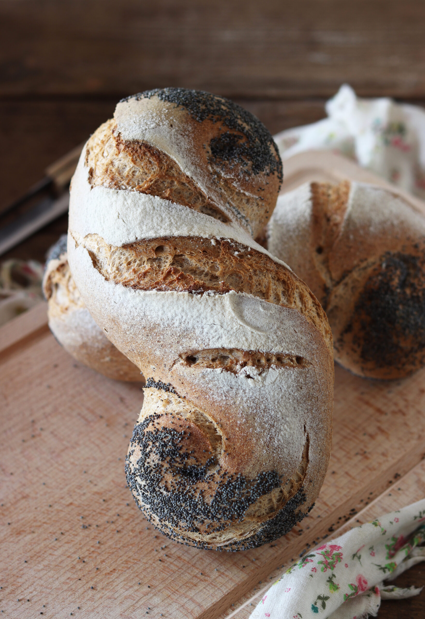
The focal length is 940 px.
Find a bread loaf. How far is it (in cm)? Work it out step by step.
Position in the image: (204, 317)
Endpoints: (152, 92), (257, 543)
Apparent span = √((257 − 152)² + (543 − 92)²) = 463 px
Physical span ≈ 22.2 cm
Depth = focal length × physical span / apparent span = 940 × 22.2 / 463 = 45.1 cm
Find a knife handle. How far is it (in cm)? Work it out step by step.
Position in the image: (64, 168)
Endpoints: (53, 185), (84, 142)
Apparent span = √((84 − 53)² + (185 − 142)²) = 53 px
Physical span ≈ 3.6 cm
Depth = focal length × physical span / apparent span = 940 × 3.6 / 53 = 63.8 cm
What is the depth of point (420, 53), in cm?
77.7
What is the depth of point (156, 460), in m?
0.443
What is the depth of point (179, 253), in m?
0.449
